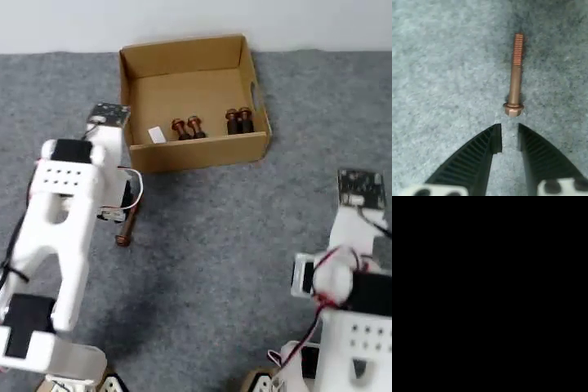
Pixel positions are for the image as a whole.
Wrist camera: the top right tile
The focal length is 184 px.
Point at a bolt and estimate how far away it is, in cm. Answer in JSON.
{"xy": [515, 77], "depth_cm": 16.9}
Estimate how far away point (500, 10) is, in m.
0.160
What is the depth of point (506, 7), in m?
0.159
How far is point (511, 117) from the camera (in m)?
0.193
